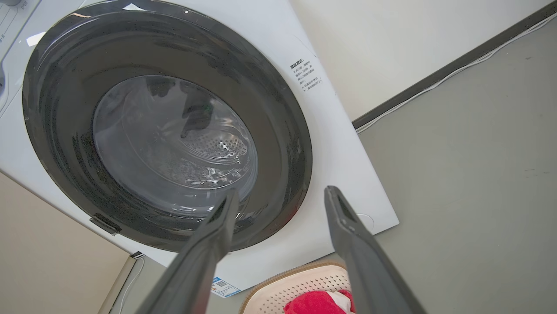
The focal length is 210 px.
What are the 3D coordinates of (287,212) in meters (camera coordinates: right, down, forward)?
(0.020, 0.113, 0.436)

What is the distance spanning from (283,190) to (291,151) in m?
0.09

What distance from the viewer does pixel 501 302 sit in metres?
0.34

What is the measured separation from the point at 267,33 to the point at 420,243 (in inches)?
21.28

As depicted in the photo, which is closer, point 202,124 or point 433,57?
point 202,124

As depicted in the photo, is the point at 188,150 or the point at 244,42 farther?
the point at 188,150

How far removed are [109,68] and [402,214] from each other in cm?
68.2

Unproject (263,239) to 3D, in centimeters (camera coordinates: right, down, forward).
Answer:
(-3.4, 18.8, 48.6)

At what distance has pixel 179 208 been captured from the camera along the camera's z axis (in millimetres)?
475

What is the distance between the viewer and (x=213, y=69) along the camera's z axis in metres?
0.29

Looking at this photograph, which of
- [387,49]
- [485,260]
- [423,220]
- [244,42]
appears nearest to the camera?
[244,42]

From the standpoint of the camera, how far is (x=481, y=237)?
418 millimetres

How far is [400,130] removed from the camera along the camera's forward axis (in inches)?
30.39

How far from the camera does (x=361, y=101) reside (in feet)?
2.76

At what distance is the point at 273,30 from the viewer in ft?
1.00

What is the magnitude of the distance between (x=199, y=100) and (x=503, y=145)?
28.77 inches

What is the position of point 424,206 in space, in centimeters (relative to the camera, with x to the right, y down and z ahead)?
(37.4, 12.3, 53.4)

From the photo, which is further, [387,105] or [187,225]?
[387,105]

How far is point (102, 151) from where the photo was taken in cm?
39.2

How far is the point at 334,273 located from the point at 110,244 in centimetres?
135.0

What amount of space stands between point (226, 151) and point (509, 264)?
0.57m

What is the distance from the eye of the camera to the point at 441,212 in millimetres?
500

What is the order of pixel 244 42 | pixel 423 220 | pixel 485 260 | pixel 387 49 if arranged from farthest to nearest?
pixel 387 49
pixel 423 220
pixel 485 260
pixel 244 42
